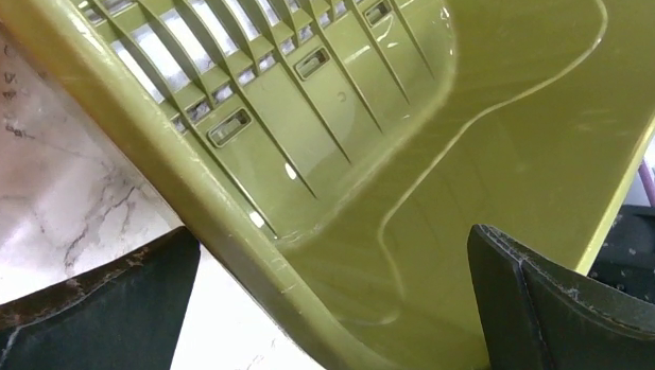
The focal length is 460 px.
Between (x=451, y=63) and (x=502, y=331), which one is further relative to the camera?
(x=451, y=63)

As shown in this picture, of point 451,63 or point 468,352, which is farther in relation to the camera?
point 451,63

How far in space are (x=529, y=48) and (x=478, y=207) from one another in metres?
0.14

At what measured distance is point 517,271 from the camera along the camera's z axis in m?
0.10

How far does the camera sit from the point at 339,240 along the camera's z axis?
0.25 metres

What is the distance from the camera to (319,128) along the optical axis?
0.27m

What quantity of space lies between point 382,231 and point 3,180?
17.4 centimetres

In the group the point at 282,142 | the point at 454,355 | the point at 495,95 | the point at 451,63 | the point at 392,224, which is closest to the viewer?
the point at 454,355

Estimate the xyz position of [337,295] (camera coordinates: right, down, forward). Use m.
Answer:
(0.004, 0.047, 0.195)

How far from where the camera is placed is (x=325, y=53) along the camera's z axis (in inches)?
10.74

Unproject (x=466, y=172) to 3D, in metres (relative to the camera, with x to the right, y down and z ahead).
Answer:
(0.076, -0.007, 0.247)

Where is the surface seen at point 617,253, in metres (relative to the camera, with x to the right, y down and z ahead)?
(0.182, 0.044, 0.276)

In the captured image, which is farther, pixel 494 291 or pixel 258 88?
pixel 258 88

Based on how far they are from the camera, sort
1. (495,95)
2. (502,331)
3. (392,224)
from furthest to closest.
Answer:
(495,95) → (392,224) → (502,331)

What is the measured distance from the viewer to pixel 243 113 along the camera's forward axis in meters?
0.25

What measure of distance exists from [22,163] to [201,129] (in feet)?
0.26

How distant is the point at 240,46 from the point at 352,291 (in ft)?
0.47

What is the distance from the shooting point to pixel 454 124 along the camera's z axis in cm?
29.2

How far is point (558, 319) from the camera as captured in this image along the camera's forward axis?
0.275 feet

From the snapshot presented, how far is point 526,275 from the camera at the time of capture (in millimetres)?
100

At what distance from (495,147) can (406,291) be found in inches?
4.27

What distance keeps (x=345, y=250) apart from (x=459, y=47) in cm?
17.3

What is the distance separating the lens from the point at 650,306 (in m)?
0.08
